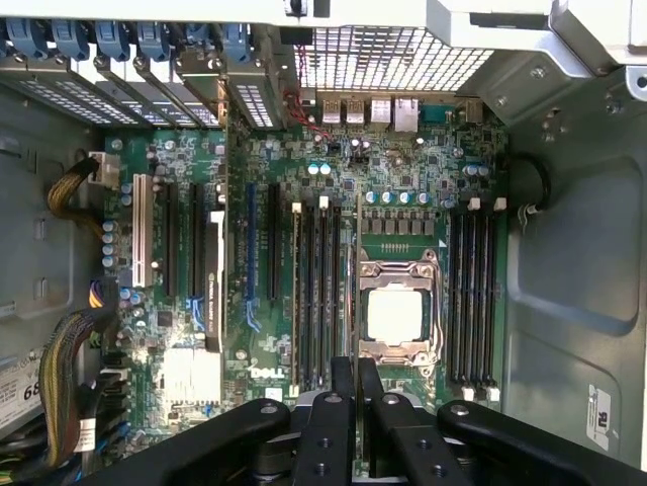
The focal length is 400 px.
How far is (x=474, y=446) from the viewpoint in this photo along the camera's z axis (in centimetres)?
9.4

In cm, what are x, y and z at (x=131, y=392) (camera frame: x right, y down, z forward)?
(-15.4, 11.6, 31.7)

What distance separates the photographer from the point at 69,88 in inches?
8.89

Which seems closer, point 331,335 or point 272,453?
point 272,453

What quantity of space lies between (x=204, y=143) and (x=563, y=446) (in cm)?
30.0

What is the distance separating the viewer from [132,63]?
7.99 inches

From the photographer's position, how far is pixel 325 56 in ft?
0.738

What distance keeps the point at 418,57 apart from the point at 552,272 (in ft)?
0.539

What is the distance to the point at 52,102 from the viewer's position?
249mm

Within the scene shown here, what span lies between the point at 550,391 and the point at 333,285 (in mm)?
166

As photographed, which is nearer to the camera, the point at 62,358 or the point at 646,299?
the point at 646,299

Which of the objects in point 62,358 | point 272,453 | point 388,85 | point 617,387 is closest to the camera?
point 272,453

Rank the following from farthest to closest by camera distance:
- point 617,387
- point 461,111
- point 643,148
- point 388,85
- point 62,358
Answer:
point 461,111, point 388,85, point 62,358, point 617,387, point 643,148

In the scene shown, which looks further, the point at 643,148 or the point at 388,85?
the point at 388,85

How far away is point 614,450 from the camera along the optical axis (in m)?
0.202

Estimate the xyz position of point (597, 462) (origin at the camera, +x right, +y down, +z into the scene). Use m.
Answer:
(0.054, 0.042, 0.078)

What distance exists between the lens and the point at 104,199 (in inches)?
12.30

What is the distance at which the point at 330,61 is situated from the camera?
233 millimetres

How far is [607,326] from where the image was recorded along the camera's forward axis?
0.208 m

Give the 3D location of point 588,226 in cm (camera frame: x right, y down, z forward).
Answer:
(15.1, -1.2, 22.4)

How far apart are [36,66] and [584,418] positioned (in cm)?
35.3

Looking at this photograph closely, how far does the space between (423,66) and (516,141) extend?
117 mm

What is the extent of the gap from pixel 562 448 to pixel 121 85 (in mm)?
256
